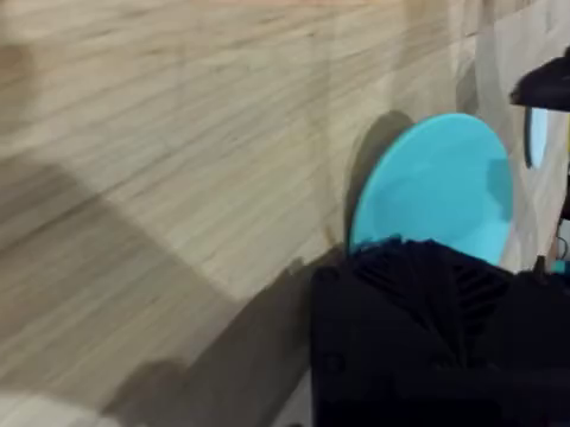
the spot at 130,338 distance to camera:
10.7 centimetres.
distant one of the spot at 456,308, the spot at 21,177:
The spot at 456,308.
depth to the spot at 267,108:
14.0 centimetres.
the spot at 113,259 observed depth:
10.3 centimetres.
direct distance the spot at 267,108–the spot at 113,259:
6.8 centimetres.
